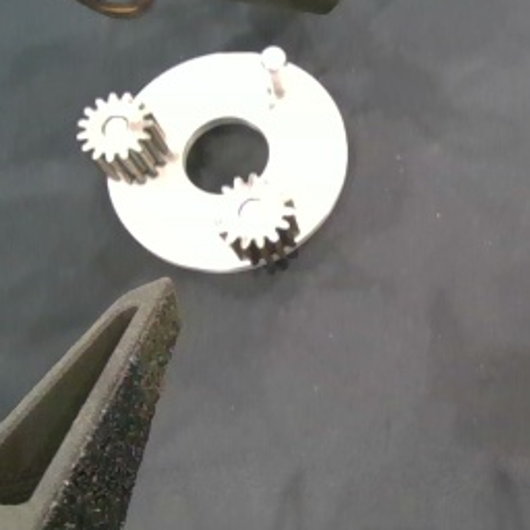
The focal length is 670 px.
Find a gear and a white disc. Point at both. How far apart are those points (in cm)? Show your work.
Gear: at (123, 139), depth ~ 36.6 cm
White disc: at (216, 92), depth ~ 40.1 cm
Offset in the image plane ~ 5.8 cm
Depth offset = 40.1 - 36.6 = 3.5 cm
Straight-line distance = sqrt(offset in the image plane**2 + depth offset**2) = sqrt(5.8**2 + 3.5**2) = 6.8 cm
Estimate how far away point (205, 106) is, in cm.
39.8
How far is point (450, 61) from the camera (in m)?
0.406
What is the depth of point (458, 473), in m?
0.338
